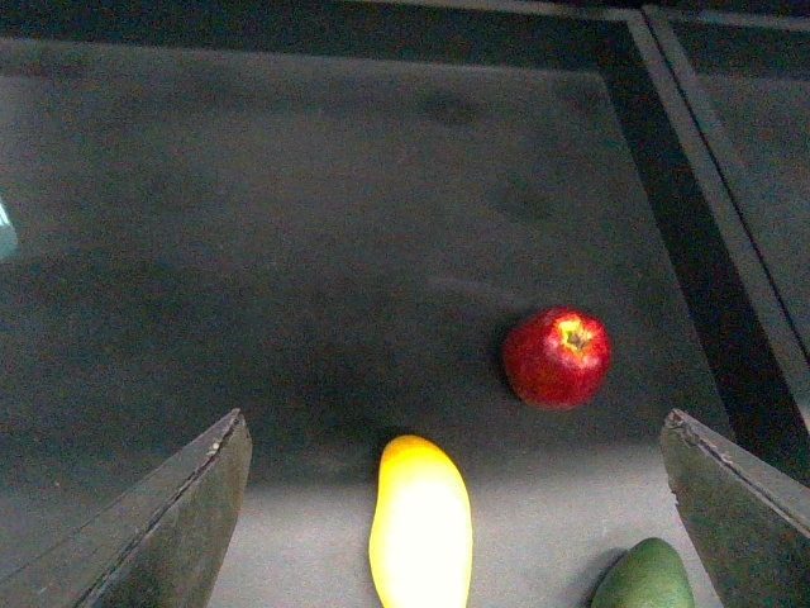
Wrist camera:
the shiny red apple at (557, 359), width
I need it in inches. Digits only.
2.9

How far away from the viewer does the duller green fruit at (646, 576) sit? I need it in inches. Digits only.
11.9

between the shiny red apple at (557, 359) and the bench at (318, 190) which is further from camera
bench

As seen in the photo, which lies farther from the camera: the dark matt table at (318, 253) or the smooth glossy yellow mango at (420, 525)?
dark matt table

